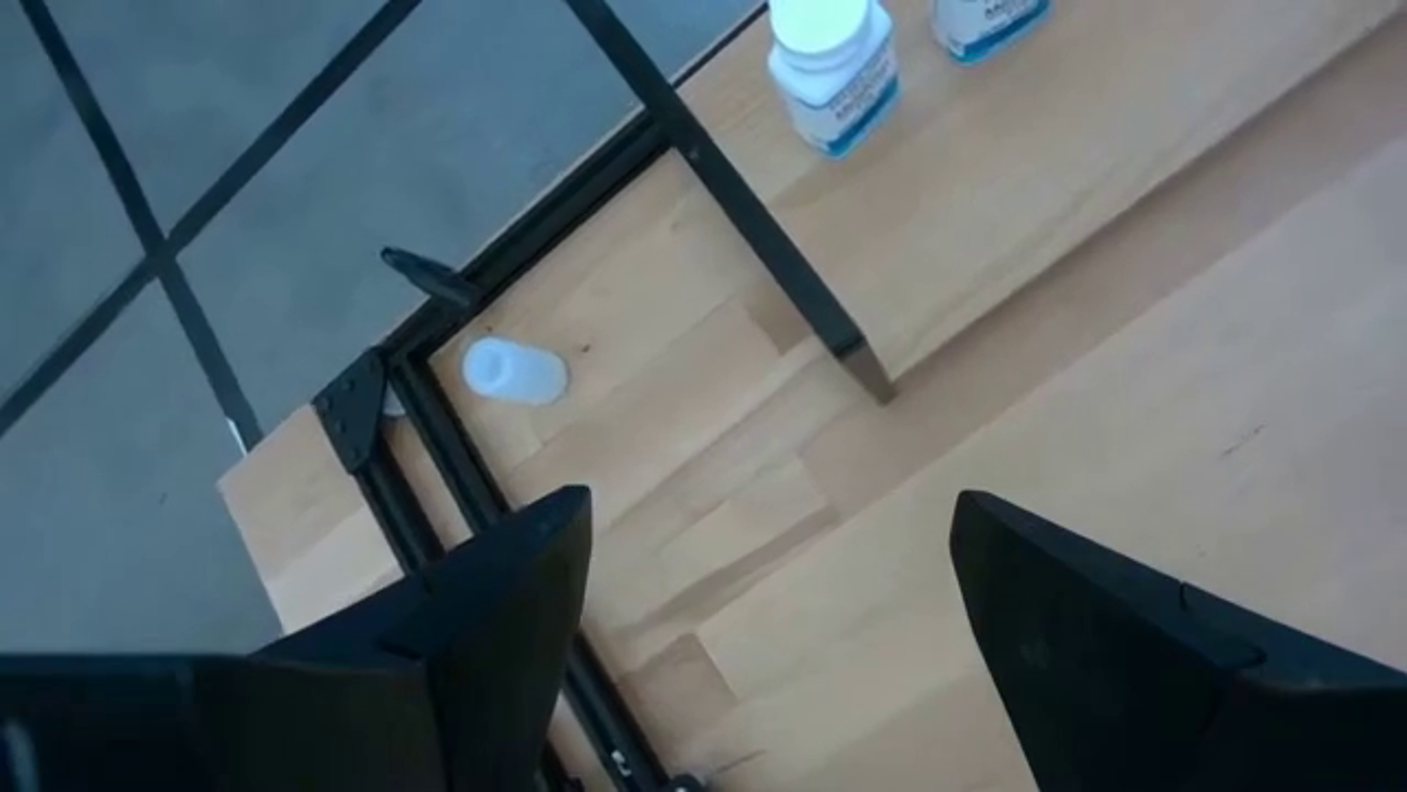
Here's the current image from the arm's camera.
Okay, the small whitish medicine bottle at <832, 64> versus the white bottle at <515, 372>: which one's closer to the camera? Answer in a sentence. Comparing the small whitish medicine bottle at <832, 64> and the white bottle at <515, 372>, the smaller distance from the camera belongs to the small whitish medicine bottle.
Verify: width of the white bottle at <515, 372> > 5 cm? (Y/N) N
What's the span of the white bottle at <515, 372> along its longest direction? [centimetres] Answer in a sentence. Tip to tip, the white bottle at <515, 372> measures about 6 cm.
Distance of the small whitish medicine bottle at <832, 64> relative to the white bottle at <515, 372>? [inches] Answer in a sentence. The Euclidean distance from the white bottle at <515, 372> to the small whitish medicine bottle at <832, 64> measures 9 in.
